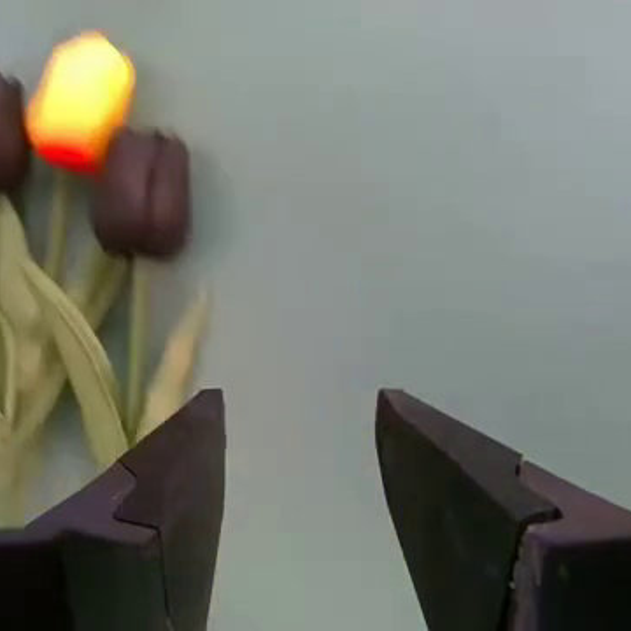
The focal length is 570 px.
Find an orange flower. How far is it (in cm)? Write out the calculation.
Pixel: (83, 97)
Edge pixels: (54, 163), (108, 43)
Size in pixels = sqrt((108 - 54)^2 + (163 - 43)^2) = 132 px
True size: about 4.5 cm
Depth = focal length * true size / size in pixels = 570 * 4.5 / 132 = 19.4 cm
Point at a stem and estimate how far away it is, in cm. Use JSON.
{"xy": [137, 309], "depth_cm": 20.7}
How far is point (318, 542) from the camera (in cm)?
18.7
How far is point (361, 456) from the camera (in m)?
0.18
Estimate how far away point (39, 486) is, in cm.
22.4
